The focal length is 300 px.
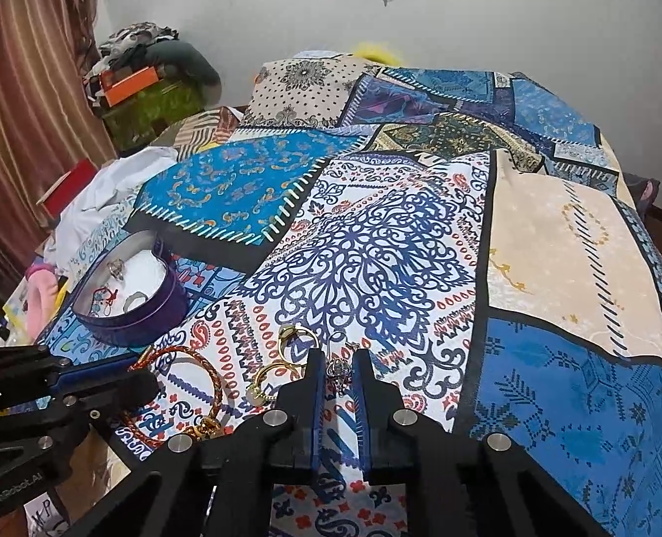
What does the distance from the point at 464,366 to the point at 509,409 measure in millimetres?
28

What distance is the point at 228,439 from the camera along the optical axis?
0.069 meters

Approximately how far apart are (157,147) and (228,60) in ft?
2.847

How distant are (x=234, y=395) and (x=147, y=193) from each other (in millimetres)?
301

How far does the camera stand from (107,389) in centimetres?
10.5

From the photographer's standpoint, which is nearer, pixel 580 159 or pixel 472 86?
pixel 580 159

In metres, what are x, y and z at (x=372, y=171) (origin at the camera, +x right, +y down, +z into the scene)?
(0.040, -0.093, 0.281)

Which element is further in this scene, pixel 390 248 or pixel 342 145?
pixel 342 145

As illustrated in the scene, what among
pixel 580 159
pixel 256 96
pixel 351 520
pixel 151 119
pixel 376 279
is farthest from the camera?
pixel 151 119

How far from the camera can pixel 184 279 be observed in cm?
23.3

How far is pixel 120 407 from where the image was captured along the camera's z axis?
10.4 centimetres

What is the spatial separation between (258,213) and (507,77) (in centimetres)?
70.8

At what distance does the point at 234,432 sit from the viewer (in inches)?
2.73

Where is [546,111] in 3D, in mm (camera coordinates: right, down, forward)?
(448, -337, 455)

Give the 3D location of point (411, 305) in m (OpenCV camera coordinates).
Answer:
(0.039, 0.018, 0.143)

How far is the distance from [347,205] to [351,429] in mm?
194

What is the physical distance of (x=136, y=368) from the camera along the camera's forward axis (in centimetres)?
12.3

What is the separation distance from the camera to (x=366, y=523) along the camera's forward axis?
71 millimetres

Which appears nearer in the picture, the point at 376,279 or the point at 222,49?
the point at 376,279

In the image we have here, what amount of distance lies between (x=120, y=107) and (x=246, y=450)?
5.761 feet

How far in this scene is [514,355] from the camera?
115 millimetres

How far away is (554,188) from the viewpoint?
23.7cm

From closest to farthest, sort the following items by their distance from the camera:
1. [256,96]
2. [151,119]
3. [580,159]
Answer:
[580,159], [256,96], [151,119]
